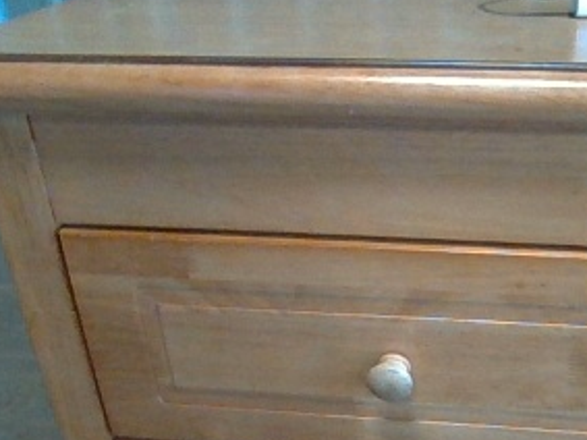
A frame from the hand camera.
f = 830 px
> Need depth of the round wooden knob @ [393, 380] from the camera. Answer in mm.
440 millimeters.
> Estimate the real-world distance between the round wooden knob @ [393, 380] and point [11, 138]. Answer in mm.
approx 238 millimeters
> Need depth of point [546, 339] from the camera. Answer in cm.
About 42.5 centimeters.
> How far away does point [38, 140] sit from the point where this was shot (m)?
0.460 meters or so.
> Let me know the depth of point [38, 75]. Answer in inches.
About 17.1 inches.
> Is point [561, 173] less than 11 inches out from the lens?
no
